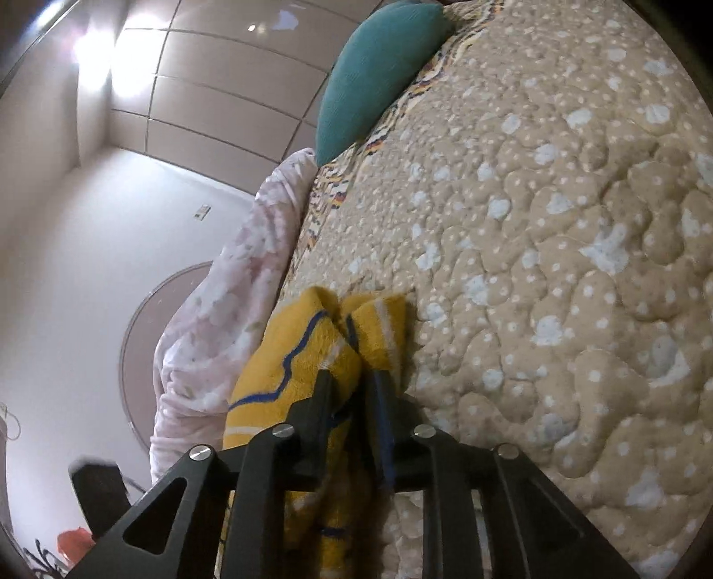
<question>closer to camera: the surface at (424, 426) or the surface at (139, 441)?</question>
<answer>surface at (424, 426)</answer>
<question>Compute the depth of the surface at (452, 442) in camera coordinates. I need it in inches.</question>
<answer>2.7</answer>
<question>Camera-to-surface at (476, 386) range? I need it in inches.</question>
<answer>3.5</answer>
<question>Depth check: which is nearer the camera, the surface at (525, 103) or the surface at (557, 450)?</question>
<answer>surface at (557, 450)</answer>
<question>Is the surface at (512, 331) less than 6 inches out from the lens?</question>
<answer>yes</answer>
